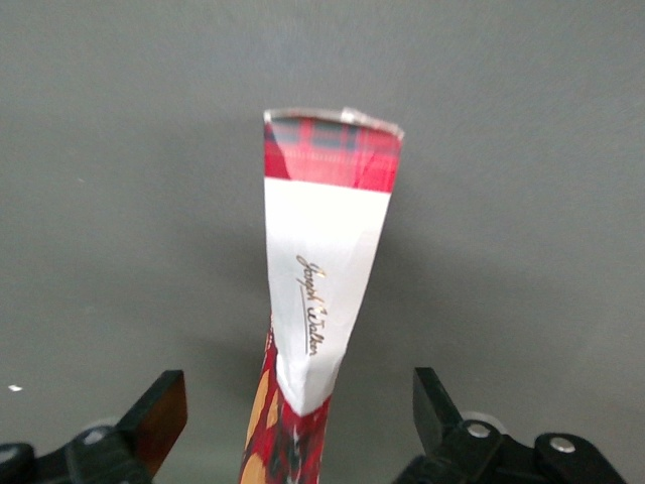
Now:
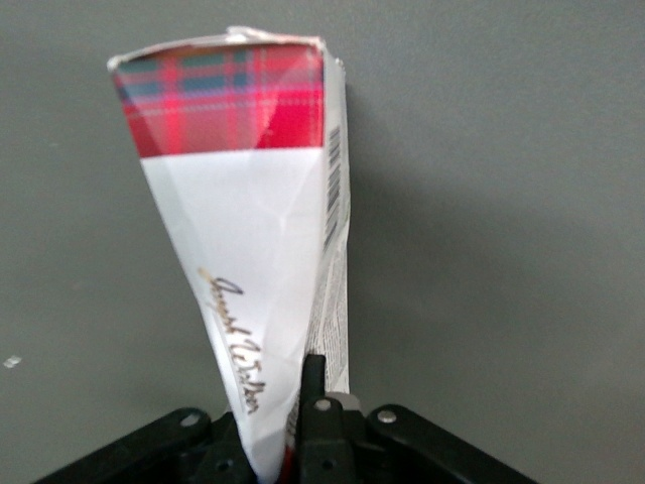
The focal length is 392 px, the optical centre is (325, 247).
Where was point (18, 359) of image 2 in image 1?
[20, 387]
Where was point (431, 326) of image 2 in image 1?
[415, 343]
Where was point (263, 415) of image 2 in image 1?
moved
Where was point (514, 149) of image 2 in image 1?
[477, 184]
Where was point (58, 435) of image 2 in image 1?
hidden
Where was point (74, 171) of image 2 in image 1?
[97, 204]
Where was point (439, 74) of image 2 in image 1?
[413, 123]
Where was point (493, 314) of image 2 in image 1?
[470, 331]
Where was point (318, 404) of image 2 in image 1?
on the gripper
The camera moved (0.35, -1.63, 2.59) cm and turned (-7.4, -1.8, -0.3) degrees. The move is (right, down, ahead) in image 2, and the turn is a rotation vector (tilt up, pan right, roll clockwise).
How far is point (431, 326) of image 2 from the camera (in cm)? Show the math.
In image 1: (415, 343)
Lens distortion: small
With the camera's turn undone = (415, 343) rotated by (7.4, 1.8, 0.3) degrees = (425, 292)
Disparity in y = 292 - 326 = -34 px
Pixels from centre = 292 - 247 = 45 px
Depth = (focal length * move down - pixels from centre * move ahead) / disparity = (392 * (-1.63) - 45 * 2.59) / (-34) = (-638.96 - 116.55) / (-34) = -755.51 / (-34) = 22.2 cm
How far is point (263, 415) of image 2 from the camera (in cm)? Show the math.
In image 1: it moved, so can't triangulate
Estimated depth: about 9.8 cm
